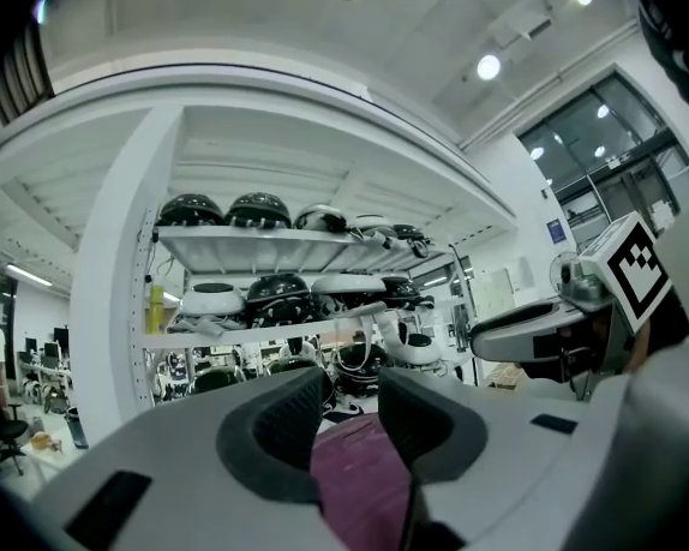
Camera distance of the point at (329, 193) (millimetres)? 2031 millimetres
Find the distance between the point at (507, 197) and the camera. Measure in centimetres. 313.9 centimetres
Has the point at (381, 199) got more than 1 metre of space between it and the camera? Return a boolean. True
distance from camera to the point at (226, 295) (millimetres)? 666 millimetres
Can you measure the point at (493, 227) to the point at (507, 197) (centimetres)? 80.6 centimetres
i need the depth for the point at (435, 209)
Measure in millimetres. 2667 millimetres
